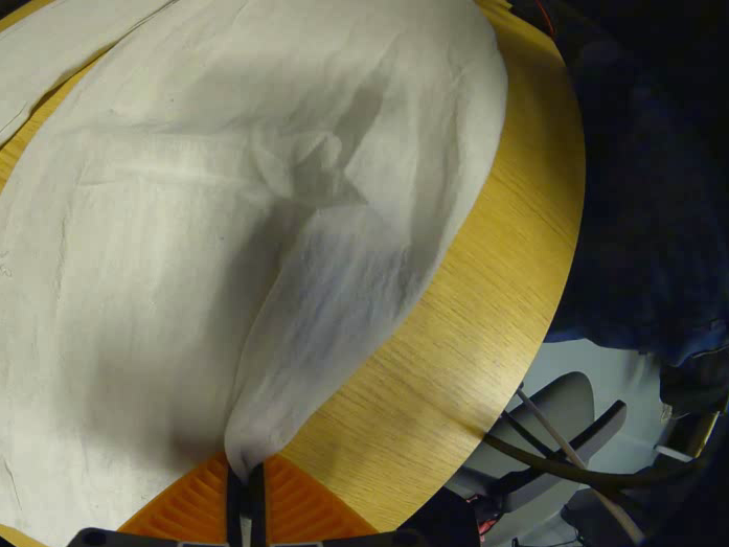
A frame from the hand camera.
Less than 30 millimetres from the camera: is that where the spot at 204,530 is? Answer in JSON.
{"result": false}
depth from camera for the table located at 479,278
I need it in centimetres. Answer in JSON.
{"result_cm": 15.8}
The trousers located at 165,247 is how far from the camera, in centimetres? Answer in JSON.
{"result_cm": 11.6}
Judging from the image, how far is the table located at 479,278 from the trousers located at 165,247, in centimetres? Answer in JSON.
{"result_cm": 14.2}
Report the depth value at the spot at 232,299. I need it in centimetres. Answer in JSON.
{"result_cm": 12.2}
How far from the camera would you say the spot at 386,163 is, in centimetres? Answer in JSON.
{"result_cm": 14.3}
